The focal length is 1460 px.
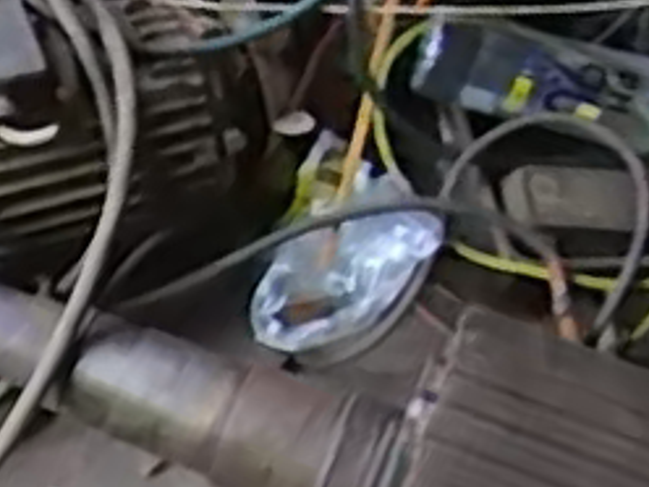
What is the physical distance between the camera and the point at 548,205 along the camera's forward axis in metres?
1.08

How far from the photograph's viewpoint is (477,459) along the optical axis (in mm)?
771

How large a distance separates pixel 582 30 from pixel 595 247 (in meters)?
0.18

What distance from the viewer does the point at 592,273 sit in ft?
3.38

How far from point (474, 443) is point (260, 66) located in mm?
373

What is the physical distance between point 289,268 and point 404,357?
4.88 inches

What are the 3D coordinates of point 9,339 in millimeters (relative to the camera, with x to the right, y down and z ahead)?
(-197, 60, 898)

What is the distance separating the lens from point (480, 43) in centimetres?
107.0

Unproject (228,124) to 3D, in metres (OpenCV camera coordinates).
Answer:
(-0.066, -0.081, 1.001)

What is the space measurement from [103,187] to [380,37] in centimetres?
24.6

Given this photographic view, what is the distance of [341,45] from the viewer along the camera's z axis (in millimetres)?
1158

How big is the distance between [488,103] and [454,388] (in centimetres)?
34.7

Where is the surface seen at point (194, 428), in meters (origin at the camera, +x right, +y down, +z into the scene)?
(-0.078, 0.111, 0.873)

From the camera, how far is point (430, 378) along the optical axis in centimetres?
85.0

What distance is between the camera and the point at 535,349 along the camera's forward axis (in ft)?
2.75

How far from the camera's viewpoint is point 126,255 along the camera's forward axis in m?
1.01

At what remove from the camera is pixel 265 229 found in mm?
1060

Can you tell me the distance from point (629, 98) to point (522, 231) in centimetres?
12.4
